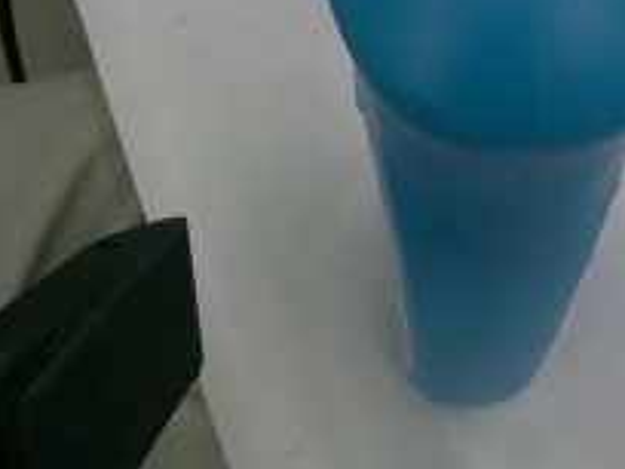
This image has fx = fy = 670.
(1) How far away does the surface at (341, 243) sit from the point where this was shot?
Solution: Looks like 0.245 m.
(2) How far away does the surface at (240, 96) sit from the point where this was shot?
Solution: Looks like 0.281 m.
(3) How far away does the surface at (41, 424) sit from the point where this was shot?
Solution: Looks like 0.068 m.
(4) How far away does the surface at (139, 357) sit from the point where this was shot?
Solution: Looks like 0.086 m.
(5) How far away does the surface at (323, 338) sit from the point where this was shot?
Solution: Looks like 0.231 m.
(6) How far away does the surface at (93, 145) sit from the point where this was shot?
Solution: Looks like 0.442 m.
